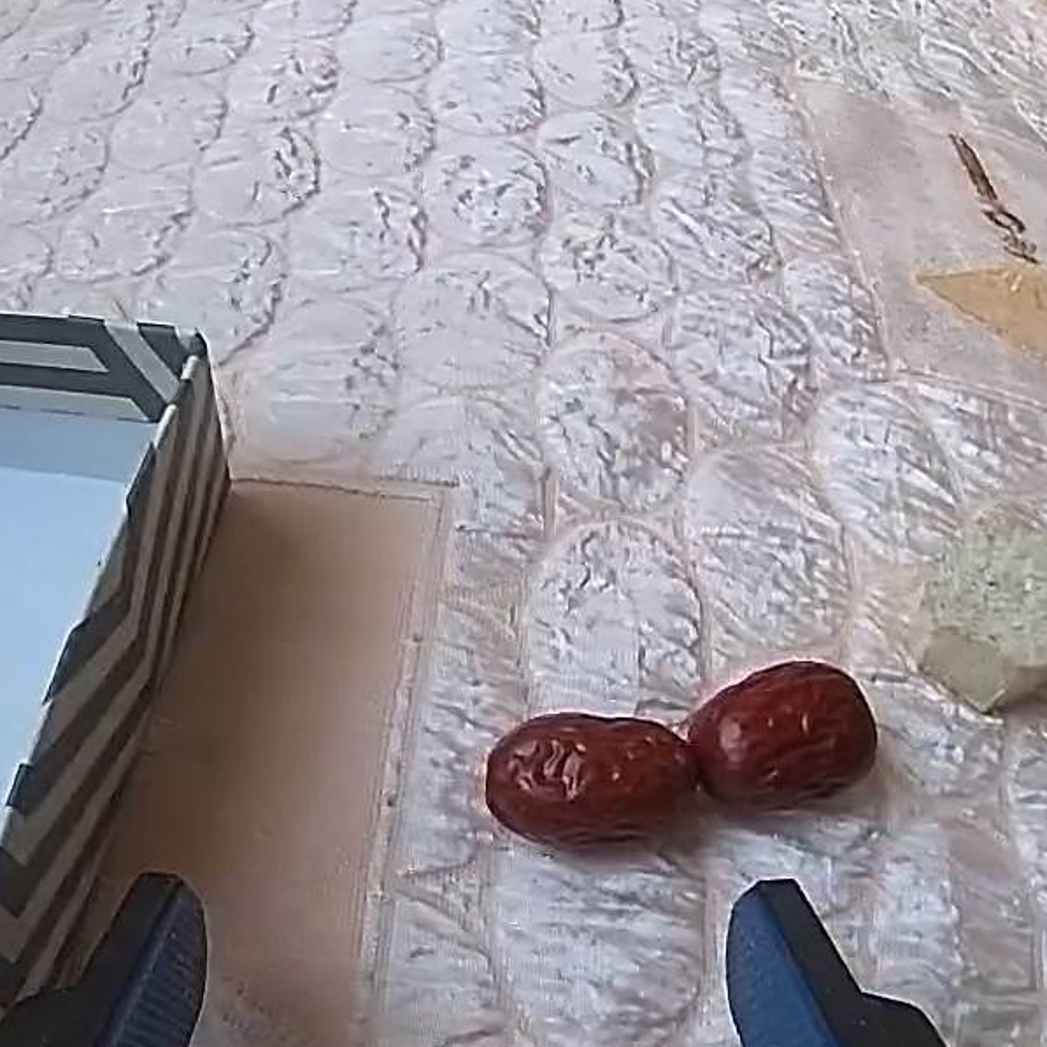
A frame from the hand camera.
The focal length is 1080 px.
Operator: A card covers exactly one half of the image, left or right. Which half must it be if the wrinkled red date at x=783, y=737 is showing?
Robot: left
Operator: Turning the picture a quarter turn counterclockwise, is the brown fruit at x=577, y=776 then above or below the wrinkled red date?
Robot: below
